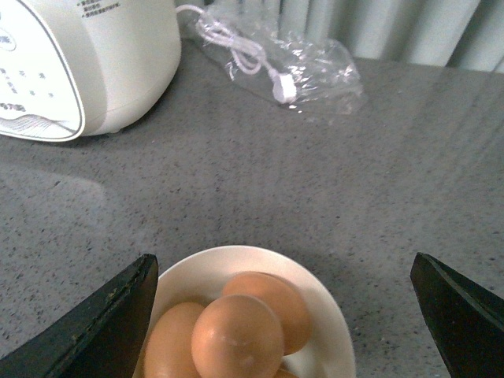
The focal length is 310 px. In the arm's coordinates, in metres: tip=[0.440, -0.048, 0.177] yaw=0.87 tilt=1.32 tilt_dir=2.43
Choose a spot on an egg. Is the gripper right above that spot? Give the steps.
Egg: at (237, 342)
Where the gripper would land: (266, 323)
Error right in the image ≈ -0.012 m
Error up in the image ≈ -0.007 m
Image right, in the arm's axes = (cos(yaw), sin(yaw)) = (cos(0.87), sin(0.87)) = (0.645, 0.764)
Image up, in the arm's axes = (-sin(yaw), cos(yaw)) = (-0.764, 0.645)
Move = error right · image right + error up · image up = -0.012 · (0.645, 0.764) + (-0.007) · (-0.764, 0.645) = (-0.002, -0.014) m
Target = tip + move = (0.440, -0.048) + (-0.002, -0.014) = (0.438, -0.062) m
Distance to move = √((-0.002)² + (-0.014)²) = 0.014 m
Lined up (within 0.02 m)? 0.014 < 0.02, so yes
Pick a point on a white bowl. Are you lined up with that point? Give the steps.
White bowl: at (197, 279)
Where the gripper would land: (266, 323)
Error right in the image ≈ -0.039 m
Error up in the image ≈ 0.043 m
Image right, in the arm's axes = (cos(yaw), sin(yaw)) = (cos(0.87), sin(0.87)) = (0.645, 0.764)
Image up, in the arm's axes = (-sin(yaw), cos(yaw)) = (-0.764, 0.645)
Move = error right · image right + error up · image up = -0.039 · (0.645, 0.764) + 0.043 · (-0.764, 0.645) = (-0.058, -0.002) m
Target = tip + move = (0.440, -0.048) + (-0.058, -0.002) = (0.382, -0.050) m
Distance to move = √((-0.058)² + (-0.002)²) = 0.058 m
Lined up (within 0.02 m)? 0.058 ≥ 0.02, so no
